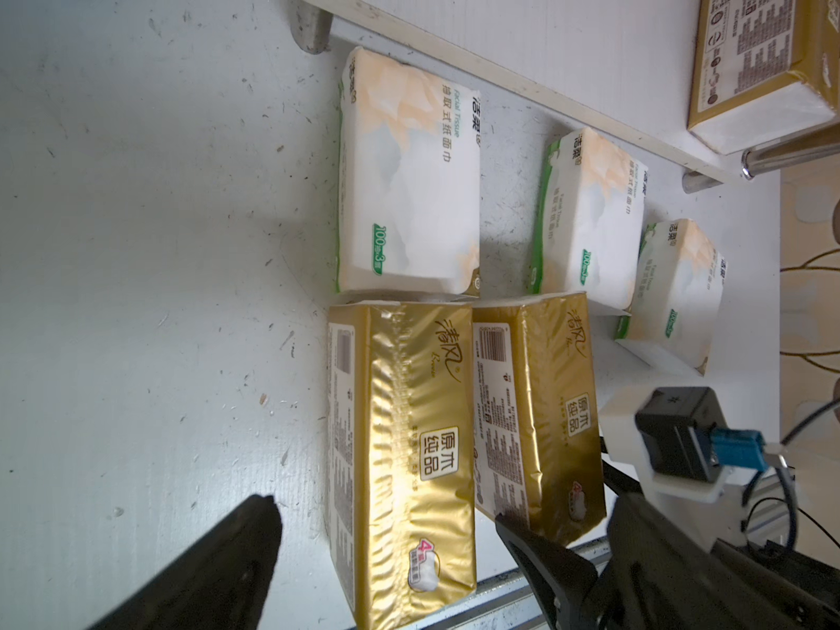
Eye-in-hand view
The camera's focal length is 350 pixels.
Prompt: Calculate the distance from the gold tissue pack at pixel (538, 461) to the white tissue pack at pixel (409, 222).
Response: 0.149 meters

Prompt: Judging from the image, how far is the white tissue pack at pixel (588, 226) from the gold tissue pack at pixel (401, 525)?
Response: 0.243 meters

